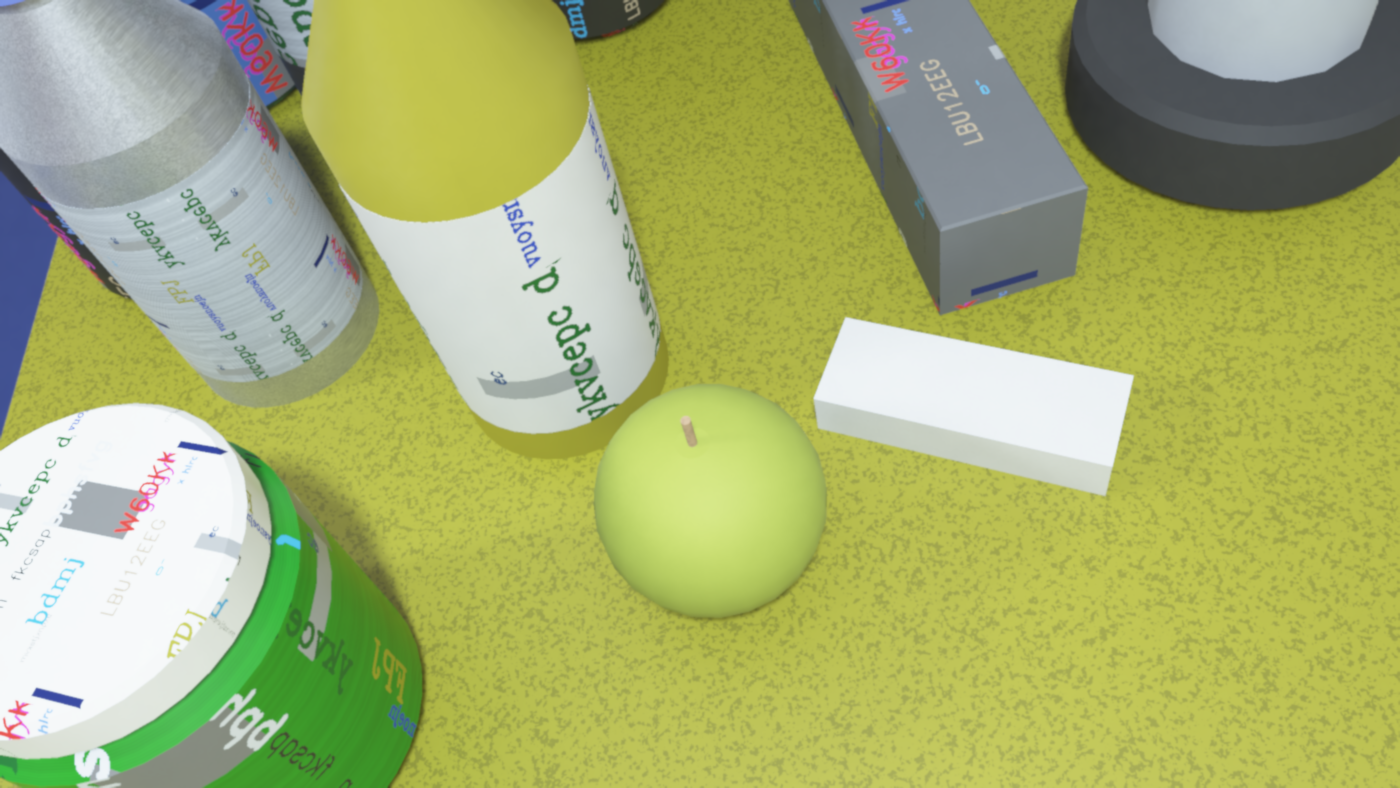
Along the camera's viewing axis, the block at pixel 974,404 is thirty-three centimetres out.
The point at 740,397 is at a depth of thirty centimetres.
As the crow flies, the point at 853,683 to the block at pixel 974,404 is eight centimetres.
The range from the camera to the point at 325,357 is thirty-eight centimetres.
